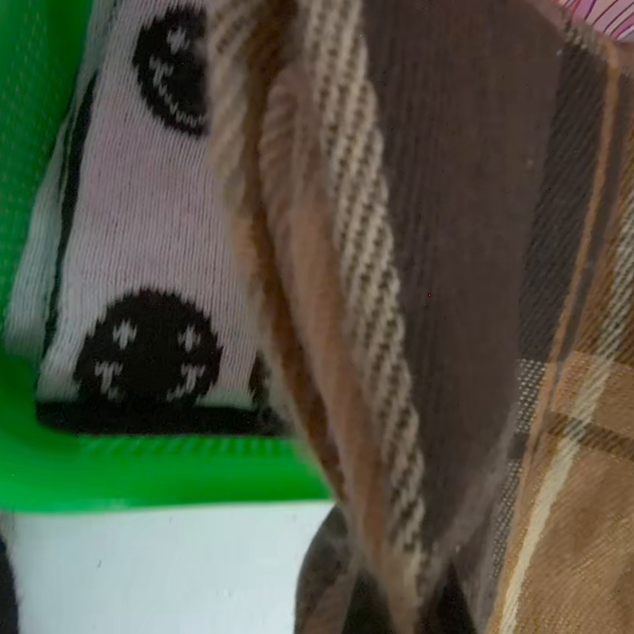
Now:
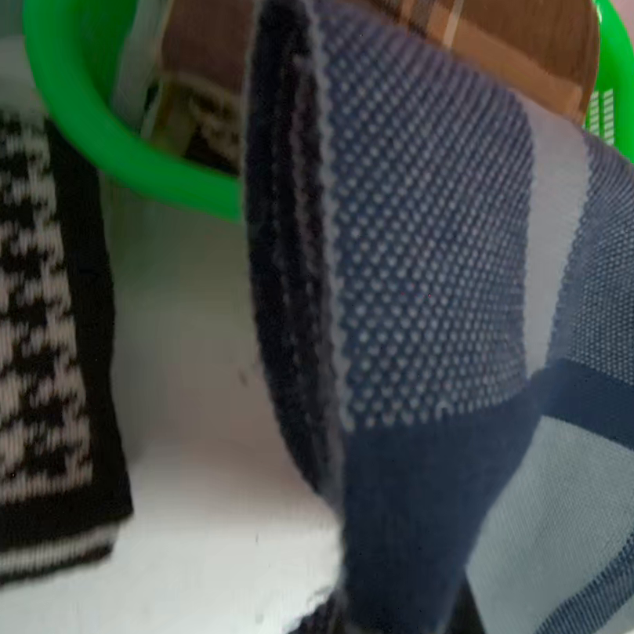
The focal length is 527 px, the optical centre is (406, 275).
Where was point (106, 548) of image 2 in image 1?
out of view
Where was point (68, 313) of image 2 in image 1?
out of view
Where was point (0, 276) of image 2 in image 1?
out of view
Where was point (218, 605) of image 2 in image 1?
out of view
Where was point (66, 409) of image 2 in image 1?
out of view
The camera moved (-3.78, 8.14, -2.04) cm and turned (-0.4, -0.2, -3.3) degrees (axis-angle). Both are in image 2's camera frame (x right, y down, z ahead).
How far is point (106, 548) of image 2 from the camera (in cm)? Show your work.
Same point in image 1: out of view, so can't triangulate
Depth by eye ≈ 22.3 cm
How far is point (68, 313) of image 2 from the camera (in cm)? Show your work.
Same point in image 1: out of view, so can't triangulate
Depth by eye ≈ 21.9 cm
